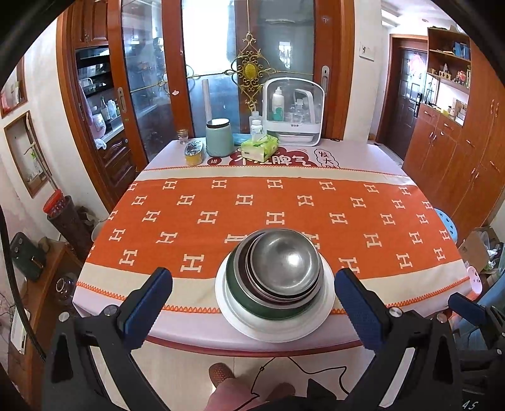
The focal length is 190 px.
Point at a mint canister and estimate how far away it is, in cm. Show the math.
Location: (218, 138)
Edges: (205, 139), (233, 136)
Span in pixels = √((233 − 205)² + (139 − 136)²) = 28 px
Real span ≈ 10.7 cm
Distance = focal length × real span / span in pixels = 190 × 10.7 / 28 = 72.6 cm
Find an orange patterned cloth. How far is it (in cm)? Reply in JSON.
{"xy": [278, 208], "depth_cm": 52.1}
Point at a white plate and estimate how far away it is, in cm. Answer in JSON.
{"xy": [275, 329], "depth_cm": 27.8}
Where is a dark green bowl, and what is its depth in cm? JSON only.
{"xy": [252, 302], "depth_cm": 27.3}
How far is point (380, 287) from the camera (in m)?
0.333
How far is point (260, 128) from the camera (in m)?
0.785
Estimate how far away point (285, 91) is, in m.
0.688
